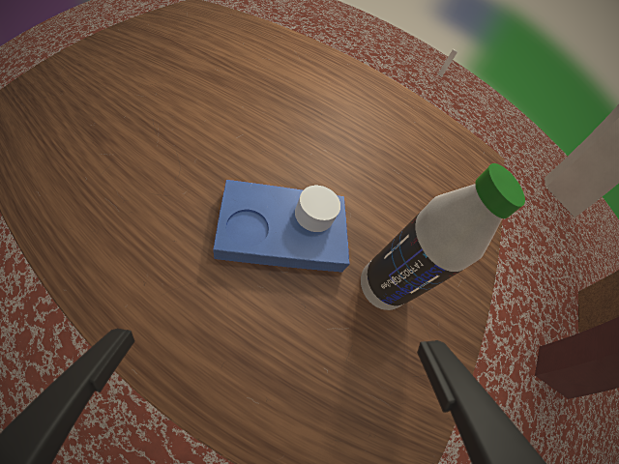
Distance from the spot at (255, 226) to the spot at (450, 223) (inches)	6.2
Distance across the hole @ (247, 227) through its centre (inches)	1.4
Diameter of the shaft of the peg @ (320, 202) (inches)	1.4
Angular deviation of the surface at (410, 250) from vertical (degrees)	0
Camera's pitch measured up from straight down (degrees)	33
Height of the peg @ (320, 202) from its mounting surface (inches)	0.8
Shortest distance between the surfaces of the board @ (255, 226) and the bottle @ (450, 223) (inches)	0.7
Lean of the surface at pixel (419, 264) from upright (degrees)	0
